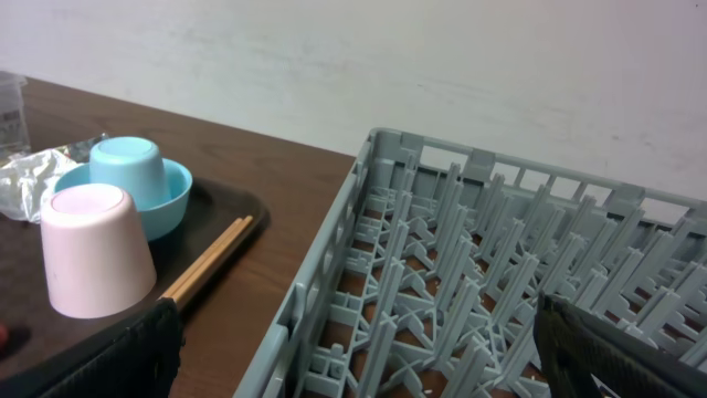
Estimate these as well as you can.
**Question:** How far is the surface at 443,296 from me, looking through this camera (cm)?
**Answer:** 33.2 centimetres

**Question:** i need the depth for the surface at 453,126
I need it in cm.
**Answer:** 56.6 centimetres

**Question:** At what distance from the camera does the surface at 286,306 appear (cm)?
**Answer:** 19.1 centimetres

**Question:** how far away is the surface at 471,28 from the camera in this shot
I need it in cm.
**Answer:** 50.2 centimetres

